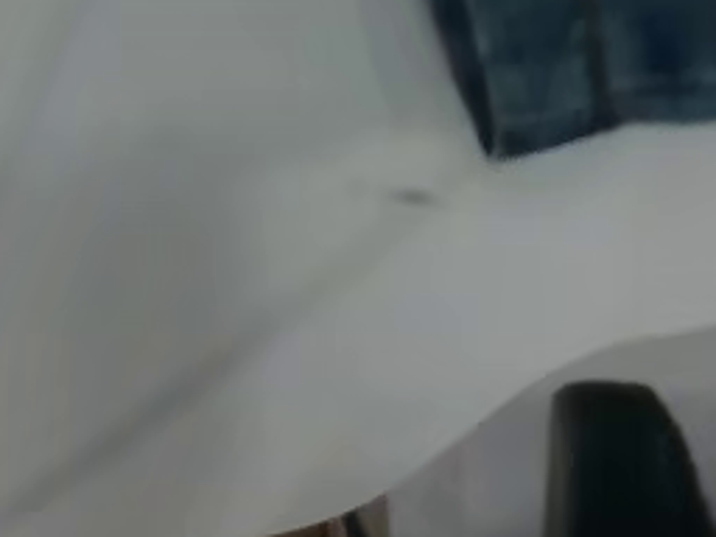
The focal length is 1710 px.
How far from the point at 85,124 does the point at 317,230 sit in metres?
0.040

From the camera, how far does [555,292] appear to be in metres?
0.280

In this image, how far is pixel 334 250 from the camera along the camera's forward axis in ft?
0.882

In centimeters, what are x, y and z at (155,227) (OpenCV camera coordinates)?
(-3.1, -0.6, 26.1)

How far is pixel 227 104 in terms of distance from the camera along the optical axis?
25.5 centimetres

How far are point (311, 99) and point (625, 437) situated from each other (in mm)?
144

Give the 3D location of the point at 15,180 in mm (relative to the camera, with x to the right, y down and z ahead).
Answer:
(-51, -13, 254)

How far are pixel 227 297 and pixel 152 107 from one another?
0.112ft

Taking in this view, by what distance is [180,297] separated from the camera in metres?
0.267

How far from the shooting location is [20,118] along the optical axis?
25.0cm

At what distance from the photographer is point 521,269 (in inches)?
10.91

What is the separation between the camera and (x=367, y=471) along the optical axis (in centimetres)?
28.8

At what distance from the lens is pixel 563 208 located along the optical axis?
0.274m

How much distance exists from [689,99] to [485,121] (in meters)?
0.032

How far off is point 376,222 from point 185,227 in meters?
0.030

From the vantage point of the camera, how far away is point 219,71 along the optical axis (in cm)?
25.3

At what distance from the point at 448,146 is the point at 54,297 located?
0.065 m

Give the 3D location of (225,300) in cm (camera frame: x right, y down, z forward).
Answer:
(-2.1, 0.5, 26.9)
